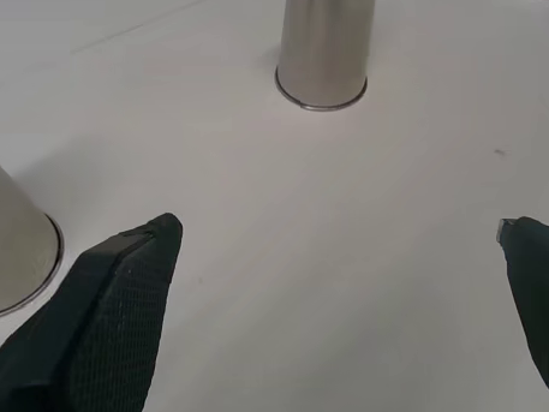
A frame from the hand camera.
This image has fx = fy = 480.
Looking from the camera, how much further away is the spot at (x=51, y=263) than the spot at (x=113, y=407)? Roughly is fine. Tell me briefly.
Close to 16 centimeters.
